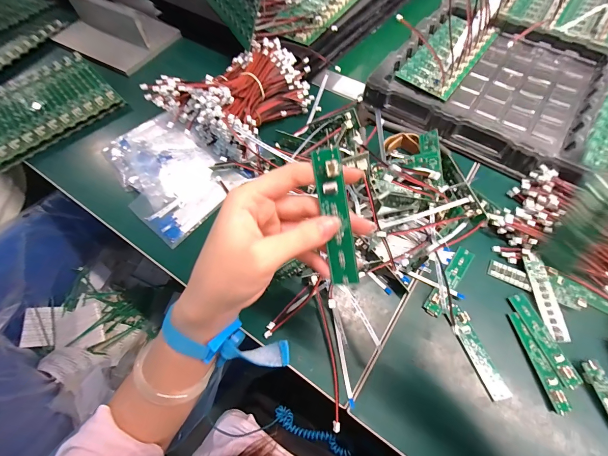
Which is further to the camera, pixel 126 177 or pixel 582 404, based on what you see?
pixel 126 177

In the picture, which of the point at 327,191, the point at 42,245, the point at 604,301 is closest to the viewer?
the point at 327,191

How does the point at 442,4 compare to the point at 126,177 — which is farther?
the point at 442,4

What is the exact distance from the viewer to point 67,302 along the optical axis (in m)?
0.65

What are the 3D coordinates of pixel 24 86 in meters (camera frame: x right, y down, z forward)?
(-0.430, -0.218, 0.440)

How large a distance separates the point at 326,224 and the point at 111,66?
1.687 feet

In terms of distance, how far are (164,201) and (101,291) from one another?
1.447ft

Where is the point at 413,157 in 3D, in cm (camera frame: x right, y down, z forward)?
(12.6, -8.1, 33.0)

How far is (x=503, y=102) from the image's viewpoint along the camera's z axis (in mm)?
413

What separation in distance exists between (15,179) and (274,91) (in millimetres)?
520

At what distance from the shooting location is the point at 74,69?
17.93 inches

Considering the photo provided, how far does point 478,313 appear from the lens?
0.28 metres

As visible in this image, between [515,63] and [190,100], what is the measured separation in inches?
19.70

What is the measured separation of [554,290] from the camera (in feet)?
0.94

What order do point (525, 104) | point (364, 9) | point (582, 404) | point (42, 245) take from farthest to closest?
point (42, 245)
point (364, 9)
point (525, 104)
point (582, 404)

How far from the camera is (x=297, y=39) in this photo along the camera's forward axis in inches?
15.92

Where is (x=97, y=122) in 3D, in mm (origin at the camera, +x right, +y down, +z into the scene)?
(-303, -154, 418)

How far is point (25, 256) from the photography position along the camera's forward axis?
1.762 ft

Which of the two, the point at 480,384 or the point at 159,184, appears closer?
the point at 480,384

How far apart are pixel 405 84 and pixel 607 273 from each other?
1.085 feet

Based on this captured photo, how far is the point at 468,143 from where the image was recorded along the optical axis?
1.223ft

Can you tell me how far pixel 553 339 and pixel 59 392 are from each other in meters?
0.80

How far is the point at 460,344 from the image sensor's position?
27.4 centimetres
